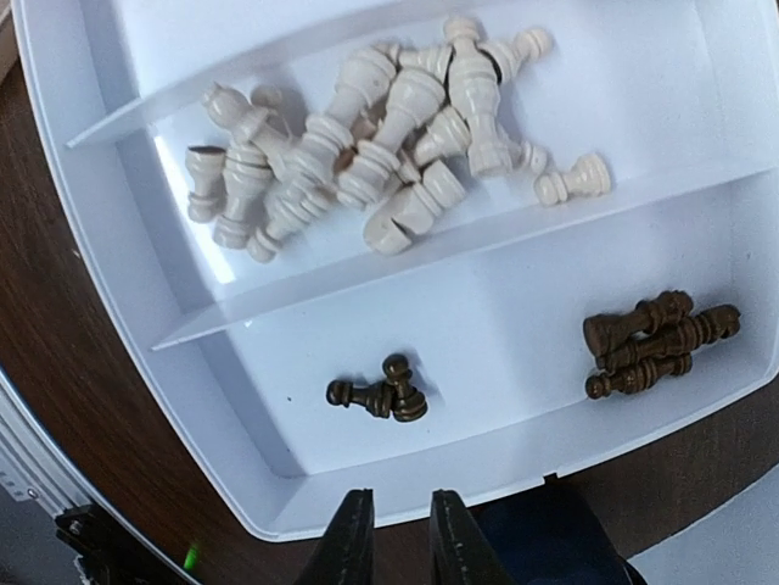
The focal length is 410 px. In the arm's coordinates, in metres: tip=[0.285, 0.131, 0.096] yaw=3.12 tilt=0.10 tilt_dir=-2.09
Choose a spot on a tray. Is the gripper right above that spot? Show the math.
Tray: at (661, 85)
Where the gripper would land: (391, 363)
Offset right in the image ≈ 0.115 m
Offset up in the image ≈ 0.116 m
Image right, in the arm's axes = (cos(yaw), sin(yaw)) = (cos(3.12), sin(3.12)) = (-1.000, 0.022)
Image up, in the arm's axes = (-sin(yaw), cos(yaw)) = (-0.022, -1.000)
Move = offset right × image right + offset up × image up = 0.115 × (-1.000, 0.022) + 0.116 × (-0.022, -1.000) = (-0.118, -0.113) m
New position = tip + move = (0.285, 0.131) + (-0.118, -0.113) = (0.167, 0.018) m
Distance to move = √((-0.118)² + (-0.113)²) = 0.163 m
Lined up (within 0.02 m)? 0.163 ≥ 0.02, so no
